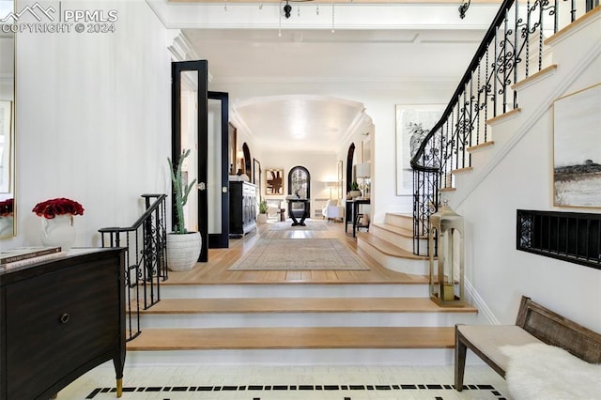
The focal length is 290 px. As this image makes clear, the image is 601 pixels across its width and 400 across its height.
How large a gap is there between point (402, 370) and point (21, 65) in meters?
3.12

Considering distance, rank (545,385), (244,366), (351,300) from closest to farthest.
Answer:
1. (545,385)
2. (244,366)
3. (351,300)

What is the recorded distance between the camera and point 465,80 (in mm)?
2730

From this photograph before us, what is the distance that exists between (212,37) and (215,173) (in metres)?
2.03

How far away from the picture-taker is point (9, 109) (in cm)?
161

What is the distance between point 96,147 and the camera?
2.21 m

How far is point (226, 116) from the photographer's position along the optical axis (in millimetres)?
4562

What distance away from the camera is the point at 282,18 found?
3195 millimetres

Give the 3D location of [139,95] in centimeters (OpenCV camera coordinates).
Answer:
(-155, -101, 276)

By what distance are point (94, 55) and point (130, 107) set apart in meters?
0.50

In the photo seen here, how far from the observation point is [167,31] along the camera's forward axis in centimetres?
329

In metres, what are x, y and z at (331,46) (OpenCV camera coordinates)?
(0.42, -2.09, 3.90)

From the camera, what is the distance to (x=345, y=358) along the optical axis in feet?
6.75

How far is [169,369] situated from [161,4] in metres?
3.57

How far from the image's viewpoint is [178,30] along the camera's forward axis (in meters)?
3.30

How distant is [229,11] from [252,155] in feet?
21.9

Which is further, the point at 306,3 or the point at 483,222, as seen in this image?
the point at 306,3

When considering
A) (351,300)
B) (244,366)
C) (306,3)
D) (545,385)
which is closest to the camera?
(545,385)

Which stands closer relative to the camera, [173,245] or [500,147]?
[500,147]

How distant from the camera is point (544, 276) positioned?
5.91 ft

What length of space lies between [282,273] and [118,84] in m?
2.27

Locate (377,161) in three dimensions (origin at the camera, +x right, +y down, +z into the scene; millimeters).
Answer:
(1400, -713, 5242)

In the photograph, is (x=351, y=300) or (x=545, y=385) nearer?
(x=545, y=385)
